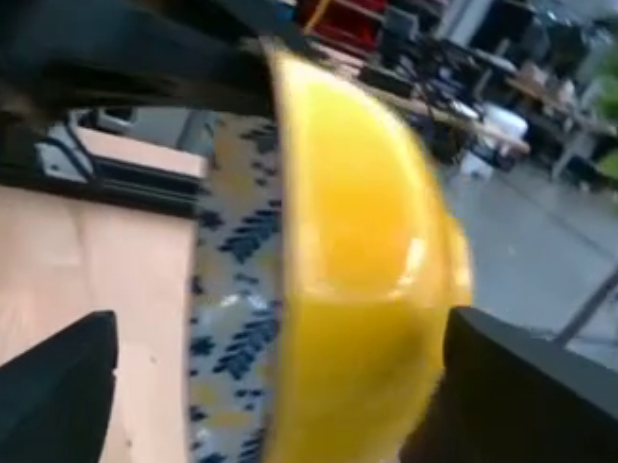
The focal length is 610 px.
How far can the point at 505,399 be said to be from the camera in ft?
0.304

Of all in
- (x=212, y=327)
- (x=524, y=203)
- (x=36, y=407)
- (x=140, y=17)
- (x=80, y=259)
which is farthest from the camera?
(x=524, y=203)

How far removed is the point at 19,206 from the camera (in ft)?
1.799

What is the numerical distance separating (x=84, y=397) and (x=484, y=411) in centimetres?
6.0

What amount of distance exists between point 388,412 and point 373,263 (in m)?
0.029

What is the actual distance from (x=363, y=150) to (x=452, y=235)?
2.6 centimetres

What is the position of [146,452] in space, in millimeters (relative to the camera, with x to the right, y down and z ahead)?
(-103, 140, 379)

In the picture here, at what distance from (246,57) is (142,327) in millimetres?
371

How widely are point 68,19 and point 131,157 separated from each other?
0.636 metres

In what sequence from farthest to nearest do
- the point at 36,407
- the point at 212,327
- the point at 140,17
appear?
the point at 212,327
the point at 140,17
the point at 36,407

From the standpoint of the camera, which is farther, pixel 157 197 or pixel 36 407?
pixel 157 197

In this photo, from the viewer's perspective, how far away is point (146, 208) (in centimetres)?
65.8

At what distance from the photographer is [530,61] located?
15.240 feet

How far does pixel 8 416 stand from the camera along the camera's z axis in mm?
63

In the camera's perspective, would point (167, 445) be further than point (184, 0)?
Yes

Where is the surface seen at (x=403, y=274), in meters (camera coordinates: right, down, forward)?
(0.016, 0.008, 0.115)

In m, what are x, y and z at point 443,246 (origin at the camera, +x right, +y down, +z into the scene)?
(0.025, 0.003, 0.126)

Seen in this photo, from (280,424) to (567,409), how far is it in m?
0.048

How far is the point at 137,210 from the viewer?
0.647 metres

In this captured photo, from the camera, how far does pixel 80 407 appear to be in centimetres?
8.3

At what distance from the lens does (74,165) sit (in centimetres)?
62.0

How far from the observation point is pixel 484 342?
0.322 feet

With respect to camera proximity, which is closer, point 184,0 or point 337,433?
point 337,433
